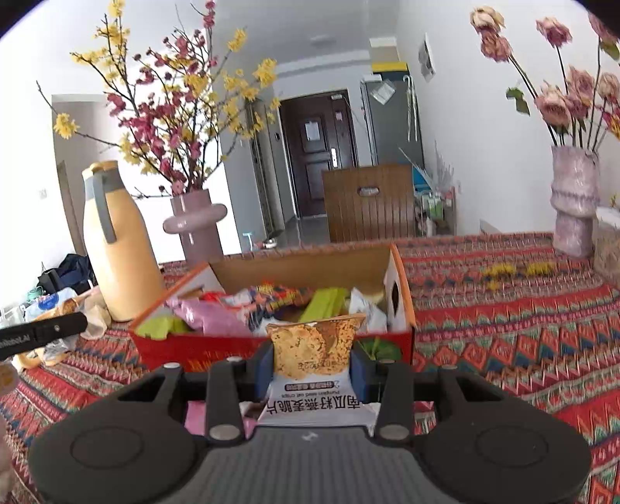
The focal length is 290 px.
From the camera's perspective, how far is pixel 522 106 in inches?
15.43

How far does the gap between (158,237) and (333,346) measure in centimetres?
344.9

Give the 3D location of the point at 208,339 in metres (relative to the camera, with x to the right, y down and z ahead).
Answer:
(-0.100, 0.058, 0.266)

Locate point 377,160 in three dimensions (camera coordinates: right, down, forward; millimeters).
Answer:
(701, -1258, 2810)

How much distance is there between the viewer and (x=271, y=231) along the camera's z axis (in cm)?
376.5

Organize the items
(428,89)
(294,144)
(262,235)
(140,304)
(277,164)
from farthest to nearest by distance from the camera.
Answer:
(294,144), (277,164), (262,235), (428,89), (140,304)

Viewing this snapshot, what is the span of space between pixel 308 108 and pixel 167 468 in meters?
4.924

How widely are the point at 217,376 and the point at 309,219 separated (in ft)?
15.332

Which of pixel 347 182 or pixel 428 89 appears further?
pixel 428 89

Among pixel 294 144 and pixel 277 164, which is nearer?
pixel 277 164

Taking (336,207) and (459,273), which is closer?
(459,273)

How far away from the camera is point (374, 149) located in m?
2.767

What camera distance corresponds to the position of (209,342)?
268 mm

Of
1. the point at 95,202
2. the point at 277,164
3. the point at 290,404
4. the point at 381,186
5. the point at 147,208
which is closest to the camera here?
the point at 290,404

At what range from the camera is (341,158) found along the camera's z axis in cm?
440.8

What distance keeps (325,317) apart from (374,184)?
0.959 meters

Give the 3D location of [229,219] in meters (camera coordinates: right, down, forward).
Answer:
(-0.830, -0.619, 2.844)

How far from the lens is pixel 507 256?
486mm

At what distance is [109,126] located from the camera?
2574 millimetres

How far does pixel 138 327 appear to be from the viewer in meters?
0.290

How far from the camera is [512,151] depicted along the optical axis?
87.0 cm

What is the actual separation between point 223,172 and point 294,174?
7.072 ft

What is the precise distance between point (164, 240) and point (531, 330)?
3418 mm
